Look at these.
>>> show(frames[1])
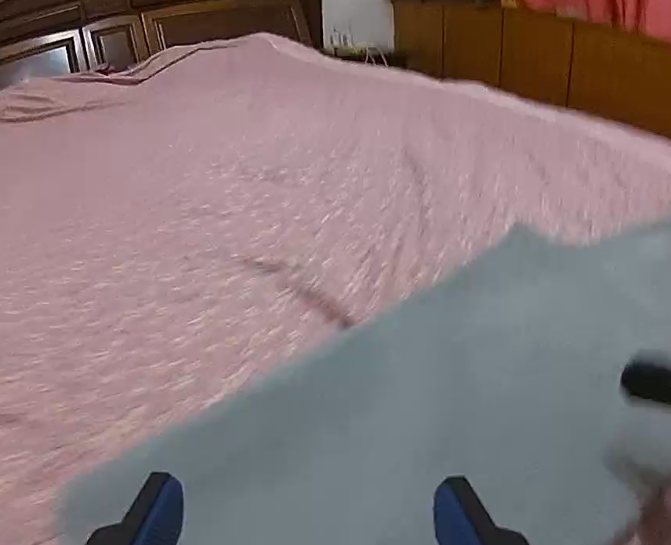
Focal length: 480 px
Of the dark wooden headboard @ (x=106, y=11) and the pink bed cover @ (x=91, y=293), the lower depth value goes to the pink bed cover.
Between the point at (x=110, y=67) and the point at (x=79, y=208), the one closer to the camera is the point at (x=79, y=208).
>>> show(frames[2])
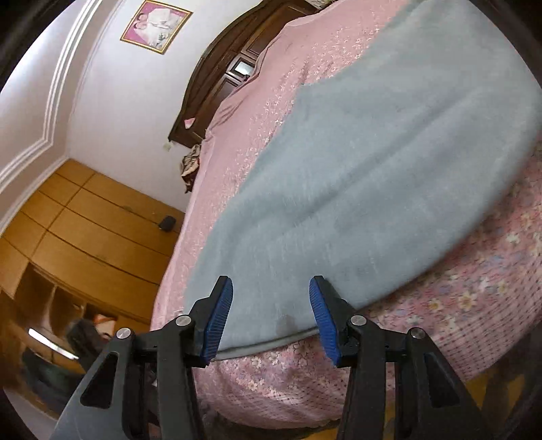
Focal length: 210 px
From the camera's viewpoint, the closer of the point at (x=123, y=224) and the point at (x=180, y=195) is the point at (x=123, y=224).
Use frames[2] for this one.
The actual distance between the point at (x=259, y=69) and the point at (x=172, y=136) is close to one hundred forty-three centimetres.
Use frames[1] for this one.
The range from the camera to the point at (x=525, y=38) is one hundred ninety-three centimetres.
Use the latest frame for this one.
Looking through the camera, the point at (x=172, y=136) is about two hundred twenty-four centimetres away.
